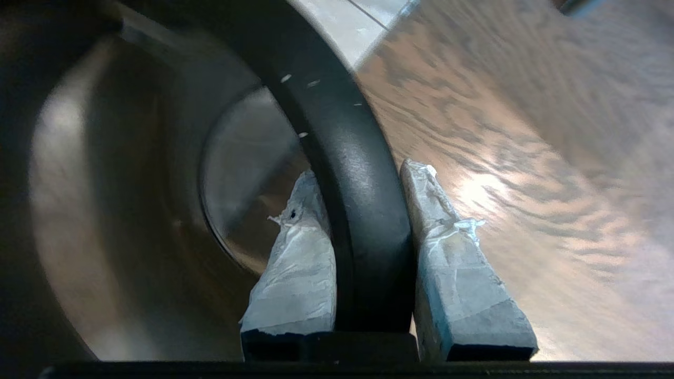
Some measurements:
Prompt: From where this photo was taken, how far away is the spot at pixel (544, 342)?
(a) 0.412 m
(b) 0.204 m
Response: (a) 0.412 m

Prompt: what is distance of the spot at pixel (445, 69) to the camera
(a) 0.457 m
(b) 0.130 m
(c) 0.243 m
(d) 0.069 m
Response: (a) 0.457 m

Prompt: Tell me if the spot at pixel (382, 34) is beyond 0.32 m from the camera.
(a) Yes
(b) No
Response: (a) Yes

Prompt: Please estimate how far the spot at pixel (522, 96) lies from the spot at pixel (526, 202).
(a) 0.090 m
(b) 0.058 m
(c) 0.037 m
(d) 0.141 m
Response: (d) 0.141 m

Prompt: From the camera, how far is the spot at pixel (545, 153)?
(a) 0.436 m
(b) 0.297 m
Response: (a) 0.436 m

Prompt: Does the spot at pixel (526, 202) fall at a range of less than 0.6 m from the camera?
(a) Yes
(b) No
Response: (a) Yes

